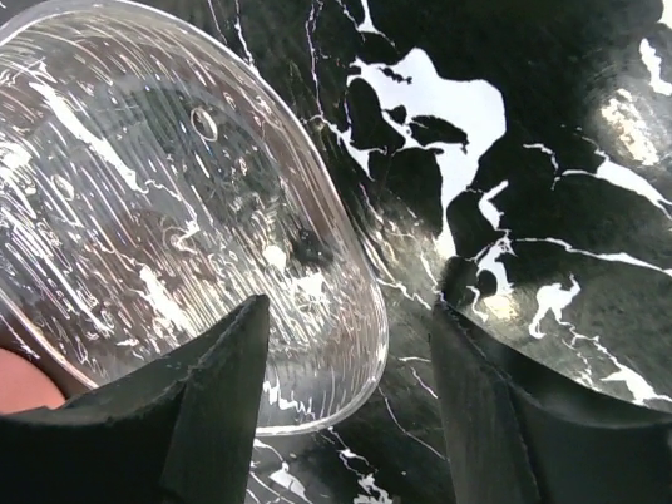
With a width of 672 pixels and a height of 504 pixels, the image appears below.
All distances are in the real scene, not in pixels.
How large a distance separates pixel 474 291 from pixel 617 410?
0.077m

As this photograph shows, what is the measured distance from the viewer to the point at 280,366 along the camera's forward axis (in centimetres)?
18.6

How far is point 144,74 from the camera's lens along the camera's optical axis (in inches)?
5.40

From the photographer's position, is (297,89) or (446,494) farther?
(446,494)

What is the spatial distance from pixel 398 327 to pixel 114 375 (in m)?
0.142

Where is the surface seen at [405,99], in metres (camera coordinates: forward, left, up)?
(0.119, -0.017, 0.037)

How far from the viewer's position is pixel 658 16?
95mm

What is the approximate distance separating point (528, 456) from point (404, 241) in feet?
0.280

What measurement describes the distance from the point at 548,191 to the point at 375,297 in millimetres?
61

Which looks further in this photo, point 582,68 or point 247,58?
point 247,58

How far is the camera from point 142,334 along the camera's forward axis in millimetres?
204

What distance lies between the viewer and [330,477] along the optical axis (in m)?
0.220

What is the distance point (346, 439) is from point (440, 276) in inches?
3.68

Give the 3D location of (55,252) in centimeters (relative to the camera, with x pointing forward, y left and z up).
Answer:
(19.2, 10.8, 0.0)

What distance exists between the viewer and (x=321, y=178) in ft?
0.454

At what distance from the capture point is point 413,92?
0.118 m

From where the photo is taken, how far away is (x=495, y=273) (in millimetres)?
138

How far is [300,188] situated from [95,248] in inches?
3.57

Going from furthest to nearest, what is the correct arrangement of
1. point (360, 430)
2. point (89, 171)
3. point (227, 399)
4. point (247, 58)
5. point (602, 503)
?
1. point (360, 430)
2. point (89, 171)
3. point (247, 58)
4. point (227, 399)
5. point (602, 503)

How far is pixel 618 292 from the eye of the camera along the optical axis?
5.10 inches

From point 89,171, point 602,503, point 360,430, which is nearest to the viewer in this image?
point 602,503

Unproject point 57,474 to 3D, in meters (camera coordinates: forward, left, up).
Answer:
(0.048, 0.027, -0.022)
